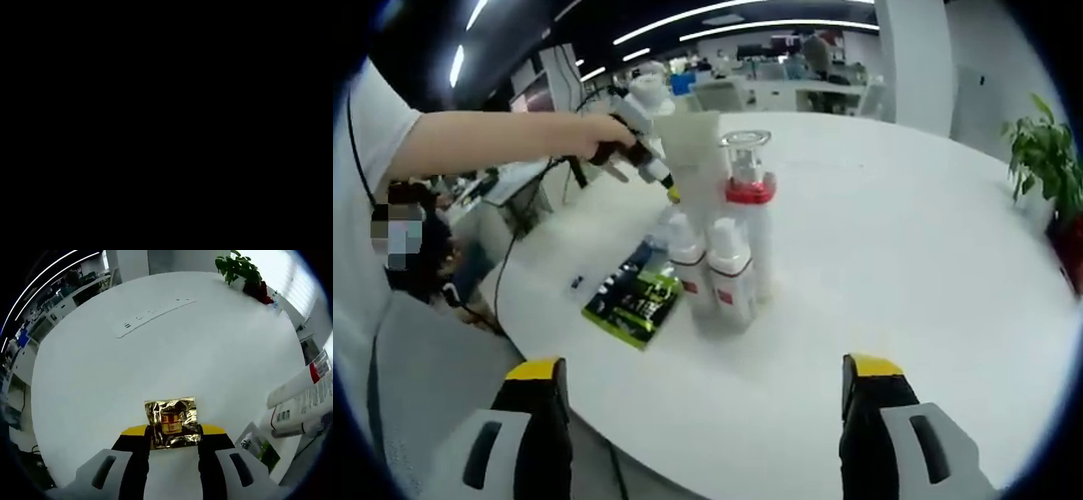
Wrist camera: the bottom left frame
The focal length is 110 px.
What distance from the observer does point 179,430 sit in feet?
0.354

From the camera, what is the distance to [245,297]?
0.426 meters

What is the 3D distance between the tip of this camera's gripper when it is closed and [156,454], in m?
0.063

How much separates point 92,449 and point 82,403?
0.090 meters

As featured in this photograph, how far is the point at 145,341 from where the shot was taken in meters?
0.221

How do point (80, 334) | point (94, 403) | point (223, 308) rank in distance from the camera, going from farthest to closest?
point (223, 308)
point (80, 334)
point (94, 403)

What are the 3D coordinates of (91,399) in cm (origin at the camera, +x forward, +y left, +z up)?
(16.2, 14.2, -4.5)

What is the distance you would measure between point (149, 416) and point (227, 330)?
0.270 m

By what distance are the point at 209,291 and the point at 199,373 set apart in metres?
0.471

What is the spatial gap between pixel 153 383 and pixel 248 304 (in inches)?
23.87

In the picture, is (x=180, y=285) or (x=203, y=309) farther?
(x=180, y=285)

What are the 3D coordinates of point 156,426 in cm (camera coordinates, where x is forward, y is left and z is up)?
(11.4, 1.4, -5.7)

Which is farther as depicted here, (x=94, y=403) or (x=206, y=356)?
(x=206, y=356)

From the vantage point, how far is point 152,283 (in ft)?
1.469

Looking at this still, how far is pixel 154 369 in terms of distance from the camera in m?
0.187

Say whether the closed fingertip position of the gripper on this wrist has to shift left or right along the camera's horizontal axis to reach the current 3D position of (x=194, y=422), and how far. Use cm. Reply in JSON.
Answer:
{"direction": "right", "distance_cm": 3.1}

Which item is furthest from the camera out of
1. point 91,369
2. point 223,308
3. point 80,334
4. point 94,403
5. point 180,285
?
point 180,285

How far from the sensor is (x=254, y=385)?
16.9 centimetres

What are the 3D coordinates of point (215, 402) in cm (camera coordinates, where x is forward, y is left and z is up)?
(15.9, -7.3, -4.3)

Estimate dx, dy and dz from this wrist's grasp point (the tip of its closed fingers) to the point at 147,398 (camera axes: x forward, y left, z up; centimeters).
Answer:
(4.0, 2.9, 1.4)

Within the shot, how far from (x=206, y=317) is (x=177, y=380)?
210mm

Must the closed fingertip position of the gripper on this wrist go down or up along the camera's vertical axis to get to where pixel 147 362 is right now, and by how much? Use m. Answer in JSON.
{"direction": "up", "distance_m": 0.072}

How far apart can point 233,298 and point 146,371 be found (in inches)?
21.55

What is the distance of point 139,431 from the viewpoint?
0.294ft

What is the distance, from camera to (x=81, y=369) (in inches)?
7.59

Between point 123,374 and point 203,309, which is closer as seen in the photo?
point 123,374

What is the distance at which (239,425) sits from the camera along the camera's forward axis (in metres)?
0.138
